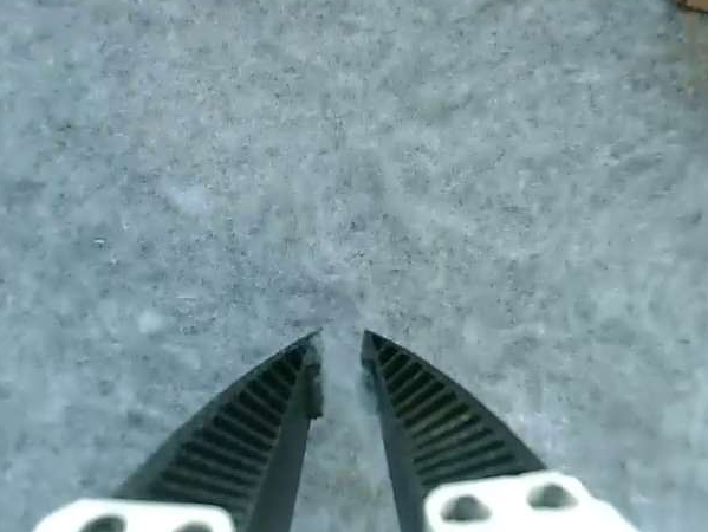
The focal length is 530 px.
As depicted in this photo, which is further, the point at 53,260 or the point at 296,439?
the point at 53,260

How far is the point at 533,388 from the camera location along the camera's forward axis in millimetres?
132

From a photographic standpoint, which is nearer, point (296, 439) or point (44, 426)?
point (296, 439)

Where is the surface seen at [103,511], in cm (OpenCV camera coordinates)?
(-3.5, 3.4, 7.4)

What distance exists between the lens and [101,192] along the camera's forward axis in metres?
0.15

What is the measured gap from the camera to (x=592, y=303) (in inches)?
5.32

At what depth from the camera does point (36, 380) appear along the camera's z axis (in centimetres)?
13.7

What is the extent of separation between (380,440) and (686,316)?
0.08 metres

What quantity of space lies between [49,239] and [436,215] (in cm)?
10.4

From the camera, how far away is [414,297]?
137mm

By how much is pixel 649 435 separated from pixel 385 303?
7.1 cm

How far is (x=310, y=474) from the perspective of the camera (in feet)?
0.43

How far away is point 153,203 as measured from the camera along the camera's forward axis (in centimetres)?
14.4

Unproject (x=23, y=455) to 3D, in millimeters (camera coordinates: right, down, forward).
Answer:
(-83, 47, 133)

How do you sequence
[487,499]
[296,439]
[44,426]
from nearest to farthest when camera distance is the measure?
[487,499]
[296,439]
[44,426]

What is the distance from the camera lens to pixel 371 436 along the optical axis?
0.429ft

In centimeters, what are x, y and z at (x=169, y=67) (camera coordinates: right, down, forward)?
(-5.2, -5.6, 15.2)

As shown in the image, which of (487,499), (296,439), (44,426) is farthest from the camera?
(44,426)

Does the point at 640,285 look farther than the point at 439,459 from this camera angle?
Yes

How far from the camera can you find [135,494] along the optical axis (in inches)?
3.23

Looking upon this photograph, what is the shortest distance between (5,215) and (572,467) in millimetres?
161

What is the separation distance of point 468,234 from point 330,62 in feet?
0.20

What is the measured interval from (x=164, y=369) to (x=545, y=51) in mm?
133
